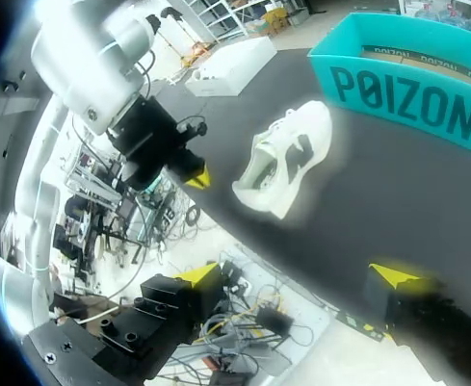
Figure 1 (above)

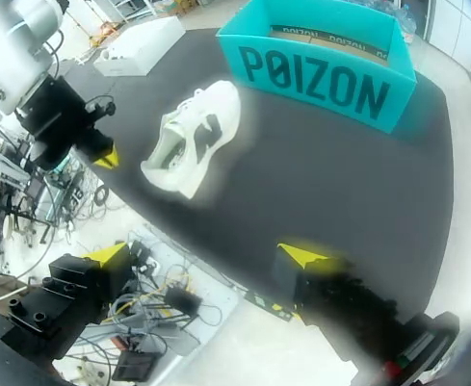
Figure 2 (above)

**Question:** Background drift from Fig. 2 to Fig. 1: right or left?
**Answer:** Right

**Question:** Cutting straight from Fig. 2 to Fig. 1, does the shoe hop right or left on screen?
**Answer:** Right

